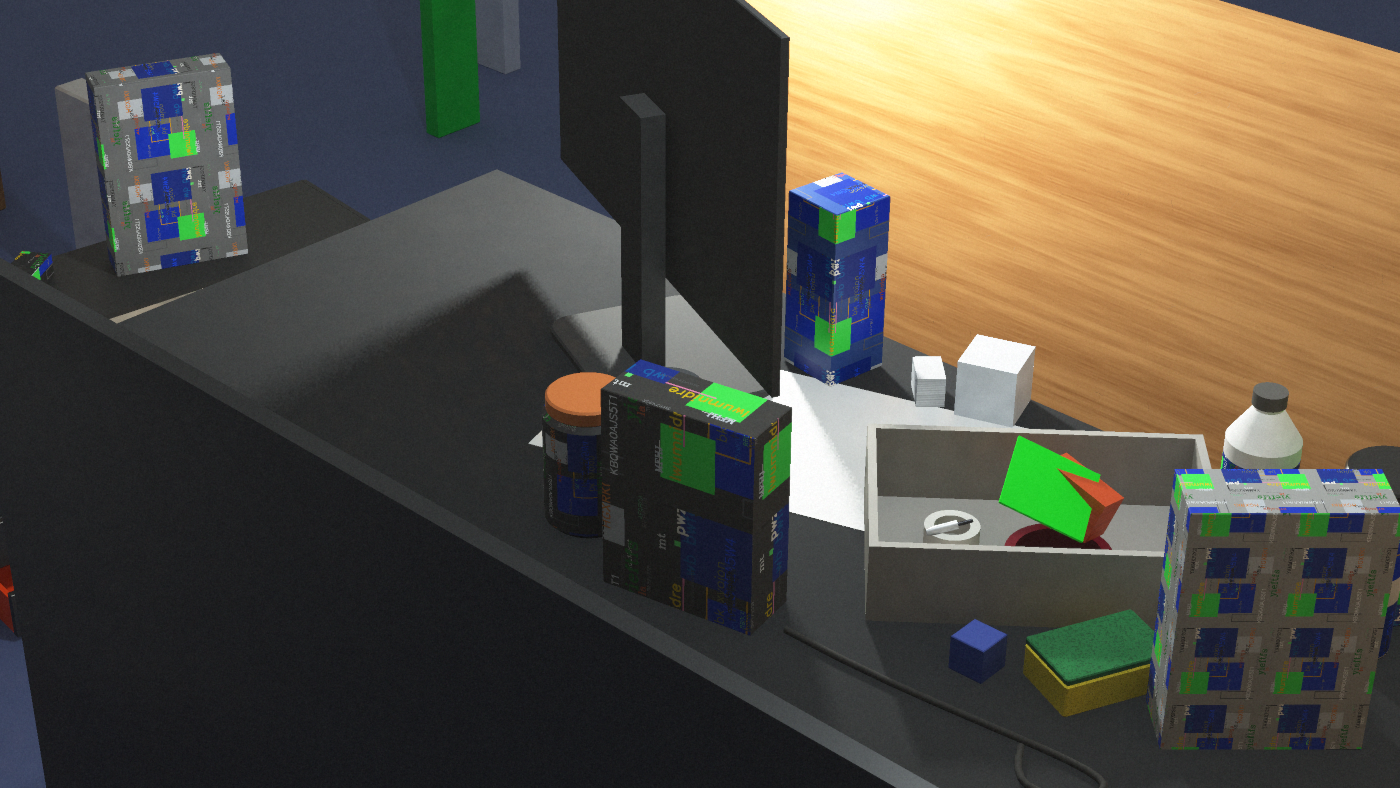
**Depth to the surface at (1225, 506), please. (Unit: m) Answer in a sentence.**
From where the picture was taken, the surface at (1225, 506) is about 1.78 m away.

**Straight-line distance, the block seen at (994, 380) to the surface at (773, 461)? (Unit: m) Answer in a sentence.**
From the block seen at (994, 380) to the surface at (773, 461) it is 0.41 m.

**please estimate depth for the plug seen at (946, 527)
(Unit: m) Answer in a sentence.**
The plug seen at (946, 527) appears at a camera distance of 2.10 m.

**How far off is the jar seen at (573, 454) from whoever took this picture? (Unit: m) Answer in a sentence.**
The camera sees the jar seen at (573, 454) at a depth of 2.09 m.

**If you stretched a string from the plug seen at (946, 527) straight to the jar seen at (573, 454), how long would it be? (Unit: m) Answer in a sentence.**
The direct distance between the plug seen at (946, 527) and the jar seen at (573, 454) works out to 0.33 m.

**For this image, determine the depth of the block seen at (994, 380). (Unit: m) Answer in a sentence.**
The block seen at (994, 380) lies at roughly 2.29 m from the camera.

